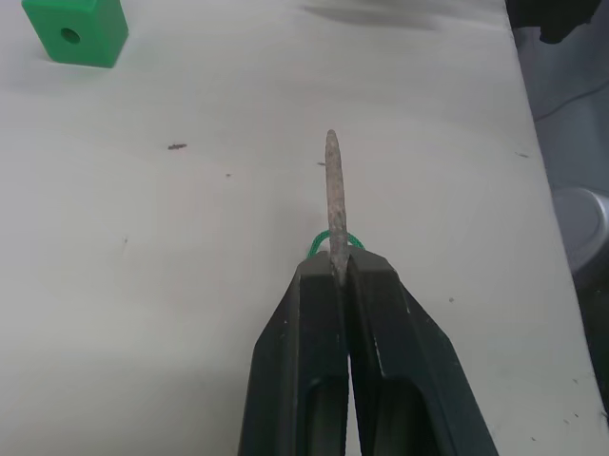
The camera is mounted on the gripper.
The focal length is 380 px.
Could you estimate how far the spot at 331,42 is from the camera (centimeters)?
About 19.8 cm.
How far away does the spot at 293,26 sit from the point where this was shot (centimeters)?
About 20.1 cm.
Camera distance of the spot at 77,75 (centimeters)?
About 16.6 cm.
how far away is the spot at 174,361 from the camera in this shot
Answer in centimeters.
About 11.1 cm.
